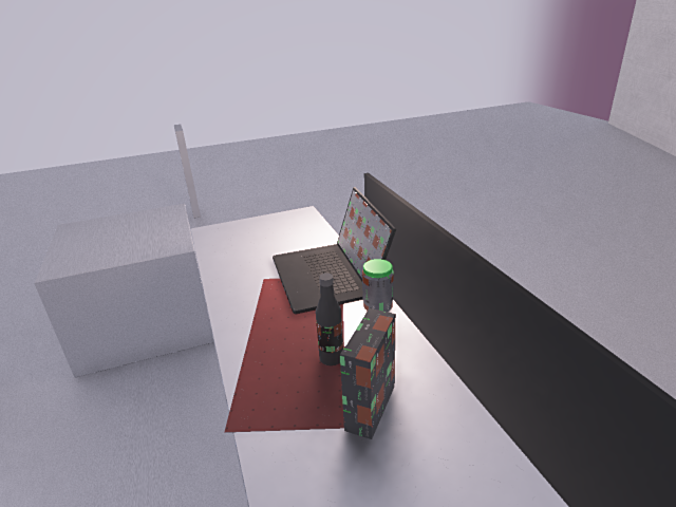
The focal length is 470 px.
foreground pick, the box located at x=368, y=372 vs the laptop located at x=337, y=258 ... The box
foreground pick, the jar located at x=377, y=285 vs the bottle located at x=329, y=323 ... The bottle
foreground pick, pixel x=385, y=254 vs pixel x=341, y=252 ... Pixel x=385, y=254
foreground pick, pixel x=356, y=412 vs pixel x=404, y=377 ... Pixel x=356, y=412
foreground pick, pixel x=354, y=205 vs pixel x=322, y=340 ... Pixel x=322, y=340
